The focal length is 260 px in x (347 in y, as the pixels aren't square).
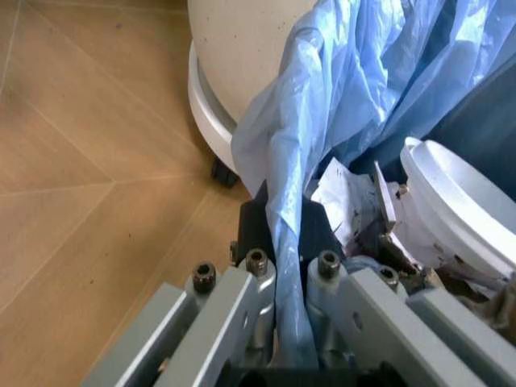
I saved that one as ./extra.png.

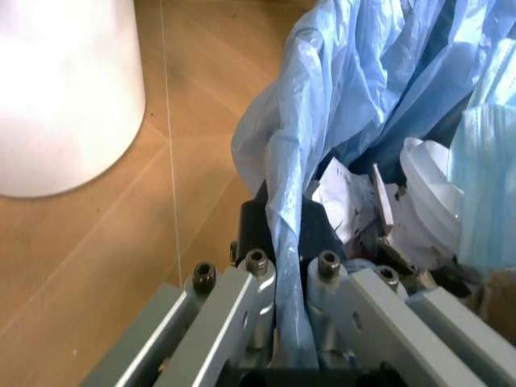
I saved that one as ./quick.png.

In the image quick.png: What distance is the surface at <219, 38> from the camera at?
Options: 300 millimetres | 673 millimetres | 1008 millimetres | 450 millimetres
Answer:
673 millimetres
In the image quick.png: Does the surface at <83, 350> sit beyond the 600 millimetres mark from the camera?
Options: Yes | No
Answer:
No
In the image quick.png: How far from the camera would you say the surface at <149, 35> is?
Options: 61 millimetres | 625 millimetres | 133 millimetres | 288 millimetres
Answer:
625 millimetres
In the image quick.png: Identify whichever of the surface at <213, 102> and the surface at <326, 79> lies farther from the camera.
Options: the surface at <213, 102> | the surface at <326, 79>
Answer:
the surface at <213, 102>
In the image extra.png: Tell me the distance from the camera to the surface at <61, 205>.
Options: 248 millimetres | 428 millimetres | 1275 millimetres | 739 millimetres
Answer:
428 millimetres
